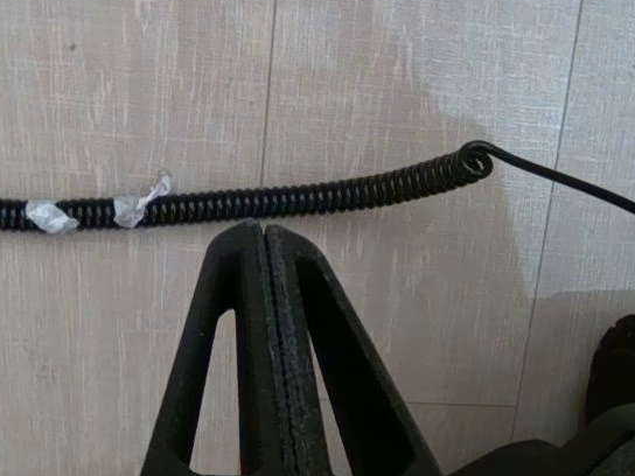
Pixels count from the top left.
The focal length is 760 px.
Input: What is the distance between the camera and the surface at (123, 397)? No need to be exact.
Output: 20 inches
Input: Say the depth of the surface at (336, 203). No need to be exact.
Output: 20 inches
Input: Less than 10 inches between the lens and the surface at (538, 338)? Yes or no?
Output: no
Input: Need depth of the surface at (35, 412) from the camera. No need to be exact.
Output: 20 inches
Input: How far back from the lens is the surface at (193, 121)? No need to be exact.
Output: 19 inches
Input: I want to know how far the surface at (258, 182) is from the camera. No need to be exact.
Output: 20 inches
Input: How far off is the surface at (480, 172) from whoever took this picture? No need to be exact.
Output: 20 inches
